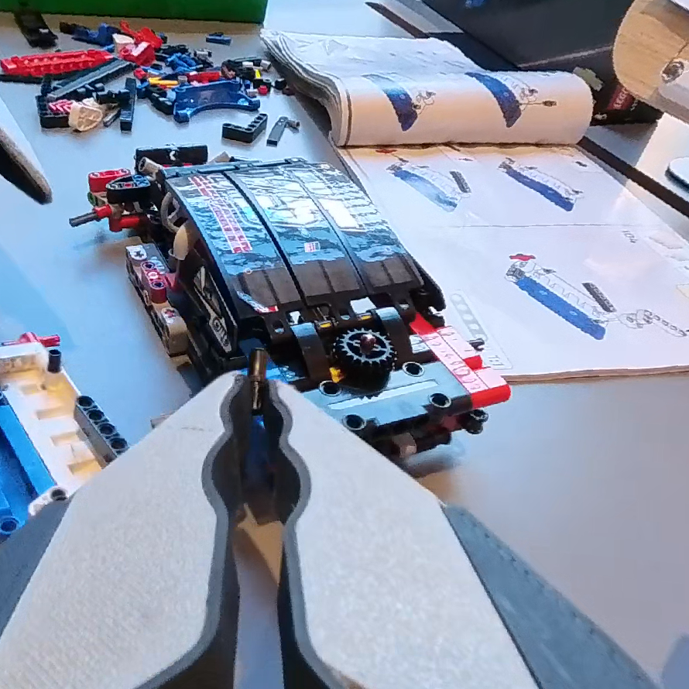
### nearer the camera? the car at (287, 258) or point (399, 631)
Point (399, 631).

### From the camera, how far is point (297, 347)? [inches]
Roughly 8.4 in.

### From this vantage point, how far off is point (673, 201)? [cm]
Roughly 49.9 cm.

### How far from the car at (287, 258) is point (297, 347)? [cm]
Roughly 3.5 cm.

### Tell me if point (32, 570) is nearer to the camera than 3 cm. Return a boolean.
False

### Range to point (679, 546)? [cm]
Roughly 24.1 cm.

